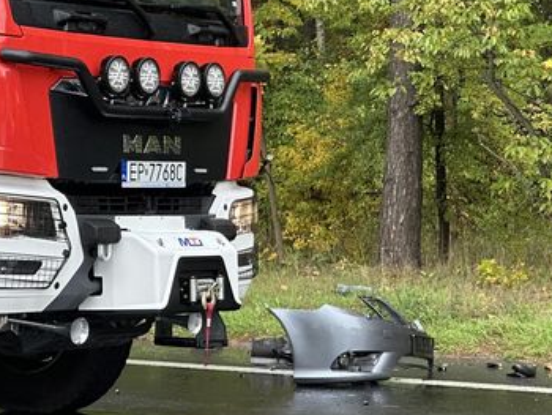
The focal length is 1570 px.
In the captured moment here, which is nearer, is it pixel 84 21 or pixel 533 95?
pixel 84 21

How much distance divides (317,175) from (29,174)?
14.9 metres

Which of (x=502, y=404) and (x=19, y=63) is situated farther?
(x=502, y=404)

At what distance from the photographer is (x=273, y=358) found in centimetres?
1136

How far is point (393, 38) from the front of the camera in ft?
53.9

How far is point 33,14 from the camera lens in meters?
7.49

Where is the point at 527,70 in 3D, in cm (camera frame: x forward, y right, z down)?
(1583, 255, -139)

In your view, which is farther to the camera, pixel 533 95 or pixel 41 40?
pixel 533 95

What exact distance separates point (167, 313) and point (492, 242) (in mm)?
13538

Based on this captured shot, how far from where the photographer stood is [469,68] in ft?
54.9

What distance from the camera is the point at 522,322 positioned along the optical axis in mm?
12398

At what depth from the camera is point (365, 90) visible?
2020cm

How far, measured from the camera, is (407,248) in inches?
764

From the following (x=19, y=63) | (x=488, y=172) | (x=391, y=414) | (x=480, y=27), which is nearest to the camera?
(x=19, y=63)

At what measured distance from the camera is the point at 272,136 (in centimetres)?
2264

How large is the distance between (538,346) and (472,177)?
8860 mm

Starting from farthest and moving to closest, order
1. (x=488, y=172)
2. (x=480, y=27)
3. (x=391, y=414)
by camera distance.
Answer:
(x=488, y=172)
(x=480, y=27)
(x=391, y=414)

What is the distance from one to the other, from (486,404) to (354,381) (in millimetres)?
1150

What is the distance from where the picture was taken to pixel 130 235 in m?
7.77

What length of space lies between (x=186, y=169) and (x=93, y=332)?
971 millimetres

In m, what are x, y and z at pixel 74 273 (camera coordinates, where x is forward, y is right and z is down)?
(7.63, -0.96, 0.32)

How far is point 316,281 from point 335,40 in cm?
797

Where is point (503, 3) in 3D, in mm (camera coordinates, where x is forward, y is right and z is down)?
(15752, 2304, -2058)
